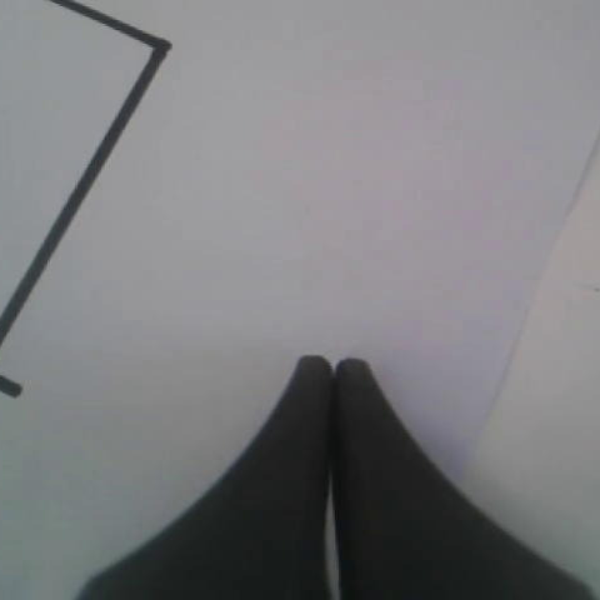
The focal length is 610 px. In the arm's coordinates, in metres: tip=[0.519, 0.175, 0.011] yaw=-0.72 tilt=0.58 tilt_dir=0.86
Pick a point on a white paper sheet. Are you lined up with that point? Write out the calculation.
White paper sheet: at (380, 188)
Going straight down, the gripper lands at: (337, 435)
Offset right in the image ≈ 0.009 m
Offset up in the image ≈ 0.056 m
Image right, in the arm's axes = (cos(yaw), sin(yaw)) = (cos(-0.72), sin(-0.72)) = (0.752, -0.659)
Image up, in the arm's axes = (-sin(yaw), cos(yaw)) = (0.659, 0.752)
Move = offset right × image right + offset up × image up = 0.009 × (0.752, -0.659) + 0.056 × (0.659, 0.752) = (0.044, 0.036) m
New position = tip + move = (0.519, 0.175) + (0.044, 0.036) = (0.563, 0.211) m
Length of the move = √(0.044² + 0.036²) = 0.057 m
Lined up (within 0.02 m)? 0.057 ≥ 0.02, so no
